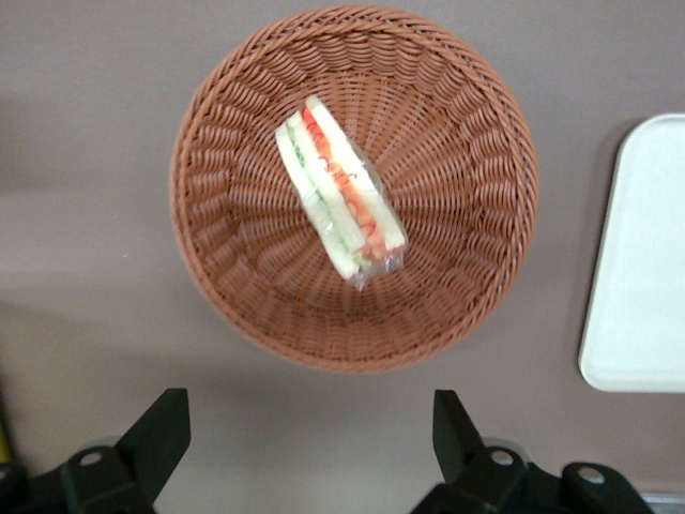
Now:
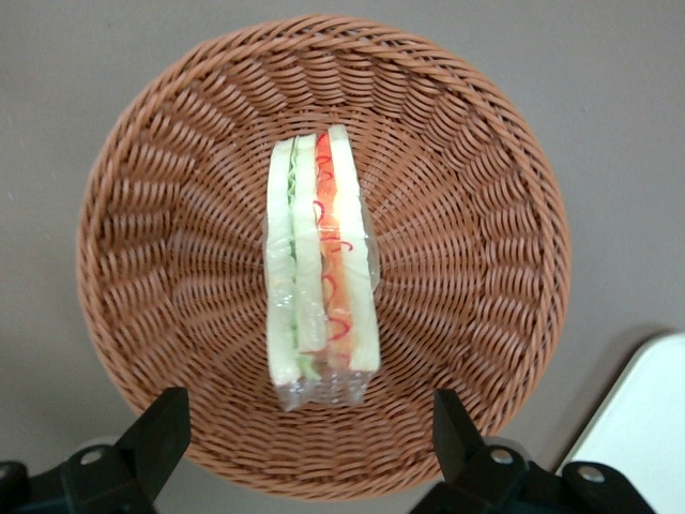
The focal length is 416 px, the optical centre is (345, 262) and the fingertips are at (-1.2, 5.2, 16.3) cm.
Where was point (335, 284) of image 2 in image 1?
[355, 203]
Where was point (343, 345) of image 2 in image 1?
[376, 237]
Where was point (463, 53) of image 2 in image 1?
out of view
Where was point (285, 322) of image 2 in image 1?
[335, 241]
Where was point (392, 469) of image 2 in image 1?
[440, 332]
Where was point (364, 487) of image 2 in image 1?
[423, 350]
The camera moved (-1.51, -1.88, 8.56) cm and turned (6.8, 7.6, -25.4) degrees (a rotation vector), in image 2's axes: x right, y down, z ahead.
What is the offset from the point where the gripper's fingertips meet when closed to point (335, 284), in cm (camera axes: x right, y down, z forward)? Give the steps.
Match in image 1: (355, 203)
Lens distortion: small
With the camera's turn undone = (355, 203) rotated by (-6.8, -7.6, 25.4) degrees = (315, 249)
Shift in y = 249 - 284 = -35 px
Pixels from centre = 249 - 262 = -13 px
Depth = (focal length * move down - pixels from centre * move ahead) / shift = (416 * (-1.88) - (-13) * 8.56) / (-35) = (-782.08 - (-111.28)) / (-35) = -670.8 / (-35) = 19.2 cm
Right of the camera = (x - centre x) * depth / focal length = (335 - 345) * 19.2 / 416 = -0.5 cm
Down from the camera = (y - centre y) * depth / focal length = (284 - 262) * 19.2 / 416 = 1.0 cm
Offset = (right, down, depth) - fingertips = (-0.5, 1.0, 19.2) - (-1.2, 5.2, 16.3) = (0.7, -4.2, 2.9) cm
Between the fingers? no
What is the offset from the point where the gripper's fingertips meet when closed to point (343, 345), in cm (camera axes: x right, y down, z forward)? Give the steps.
Match in image 1: (376, 237)
Lens distortion: small
With the camera's turn undone = (376, 237) rotated by (-6.8, -7.6, 25.4) degrees = (319, 289)
Shift in y = 289 - 345 = -56 px
Pixels from centre = 289 - 262 = 27 px
Depth = (focal length * move down - pixels from centre * move ahead) / shift = (416 * (-1.88) - 27 * 8.56) / (-56) = (-782.08 - 231.12) / (-56) = -1013.2 / (-56) = 18.1 cm
Right of the camera = (x - centre x) * depth / focal length = (343 - 345) * 18.1 / 416 = -0.1 cm
Down from the camera = (y - centre y) * depth / focal length = (345 - 262) * 18.1 / 416 = 3.6 cm
Offset = (right, down, depth) - fingertips = (-0.1, 3.6, 18.1) - (-1.2, 5.2, 16.3) = (1.1, -1.6, 1.8) cm
Between the fingers? no
